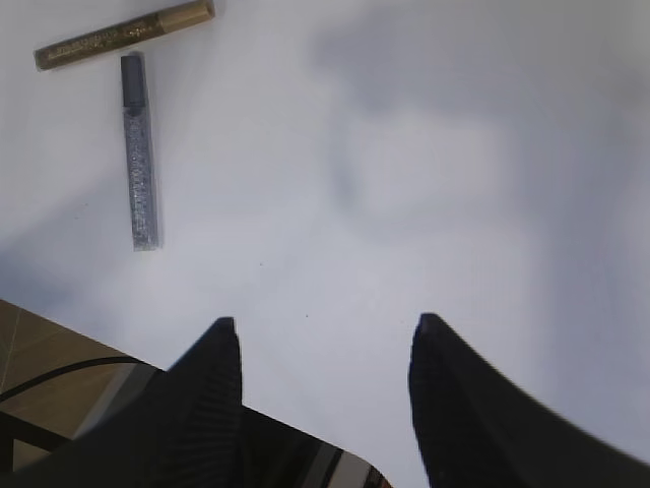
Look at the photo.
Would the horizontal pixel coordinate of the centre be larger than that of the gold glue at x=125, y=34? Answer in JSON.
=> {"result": "yes"}
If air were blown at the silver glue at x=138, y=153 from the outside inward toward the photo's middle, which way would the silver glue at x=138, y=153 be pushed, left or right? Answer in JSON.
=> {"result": "right"}
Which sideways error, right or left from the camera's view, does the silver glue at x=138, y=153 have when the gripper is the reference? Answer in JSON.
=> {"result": "left"}
